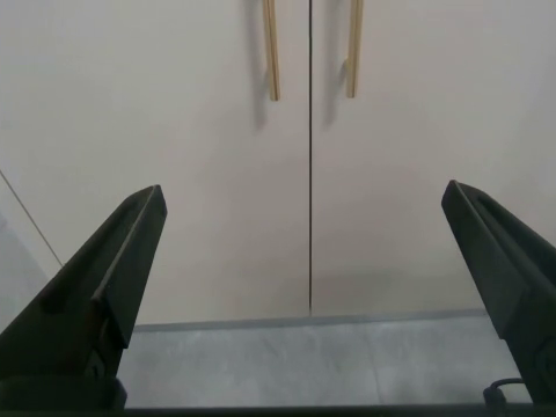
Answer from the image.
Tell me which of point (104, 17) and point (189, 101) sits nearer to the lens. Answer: point (104, 17)
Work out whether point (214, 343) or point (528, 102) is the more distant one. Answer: point (214, 343)
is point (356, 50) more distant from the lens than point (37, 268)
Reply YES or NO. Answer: NO.
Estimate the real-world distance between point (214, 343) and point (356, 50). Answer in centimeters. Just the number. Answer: 62.5
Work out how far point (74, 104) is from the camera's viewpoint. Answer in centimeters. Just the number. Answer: 40.1
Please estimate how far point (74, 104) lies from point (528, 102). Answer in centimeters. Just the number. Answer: 49.2
